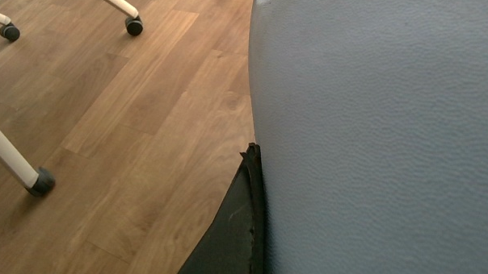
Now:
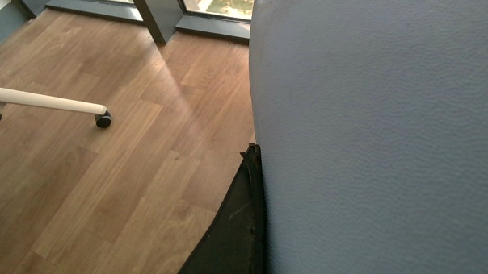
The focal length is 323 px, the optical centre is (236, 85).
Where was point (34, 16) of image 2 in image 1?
hidden
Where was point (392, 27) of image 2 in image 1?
moved
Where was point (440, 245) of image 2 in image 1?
on the gripper
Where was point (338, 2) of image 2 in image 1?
on the gripper
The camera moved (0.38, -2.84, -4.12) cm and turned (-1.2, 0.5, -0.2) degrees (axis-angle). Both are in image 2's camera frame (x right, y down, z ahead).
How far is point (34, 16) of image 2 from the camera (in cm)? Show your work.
In image 1: hidden, so can't triangulate
Estimated depth ≈ 161.8 cm
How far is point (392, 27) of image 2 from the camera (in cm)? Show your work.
In image 1: it moved, so can't triangulate
Estimated depth ≈ 6.3 cm
